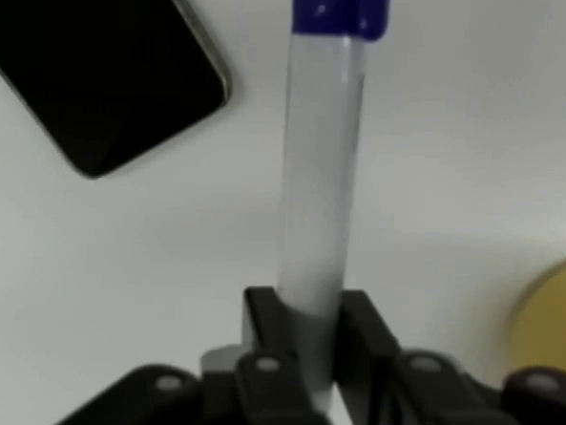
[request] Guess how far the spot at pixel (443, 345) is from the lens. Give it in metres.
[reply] 0.322 m
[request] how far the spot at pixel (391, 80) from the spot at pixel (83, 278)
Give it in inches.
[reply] 6.2 in
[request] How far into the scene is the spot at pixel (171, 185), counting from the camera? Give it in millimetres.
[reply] 288 mm
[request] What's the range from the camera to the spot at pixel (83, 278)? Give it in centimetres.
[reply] 30.9 cm
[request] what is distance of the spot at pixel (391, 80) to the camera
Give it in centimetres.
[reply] 26.7 cm
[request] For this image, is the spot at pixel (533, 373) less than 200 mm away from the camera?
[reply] yes
